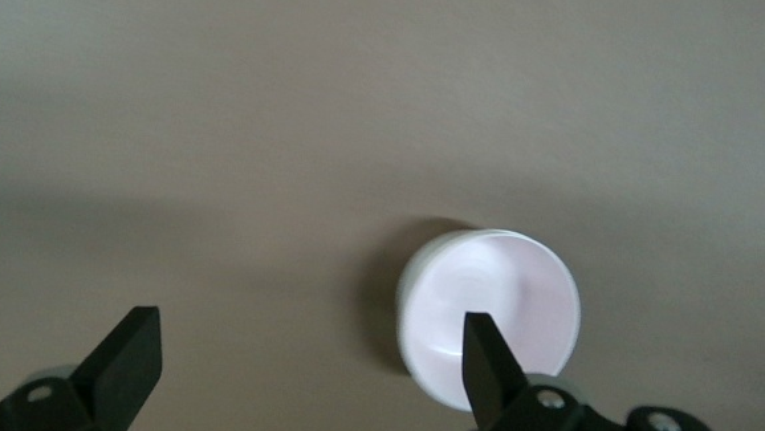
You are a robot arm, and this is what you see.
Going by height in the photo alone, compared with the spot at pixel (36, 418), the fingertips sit higher.
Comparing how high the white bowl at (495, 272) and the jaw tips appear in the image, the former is higher.
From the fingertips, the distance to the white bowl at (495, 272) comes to 228 mm.
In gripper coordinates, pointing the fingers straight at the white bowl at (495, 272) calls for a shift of 115 mm right and 43 mm down.
